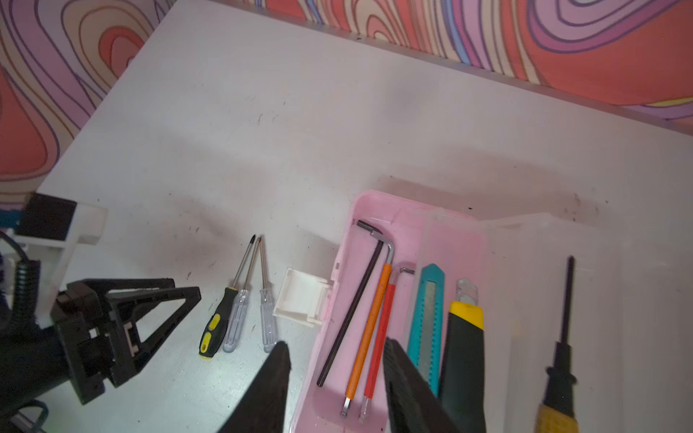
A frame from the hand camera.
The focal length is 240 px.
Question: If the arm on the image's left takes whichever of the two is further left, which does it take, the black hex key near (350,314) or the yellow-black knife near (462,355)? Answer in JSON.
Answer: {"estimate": "the black hex key"}

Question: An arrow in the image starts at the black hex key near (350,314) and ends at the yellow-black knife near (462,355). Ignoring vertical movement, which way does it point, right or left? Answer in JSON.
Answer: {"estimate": "right"}

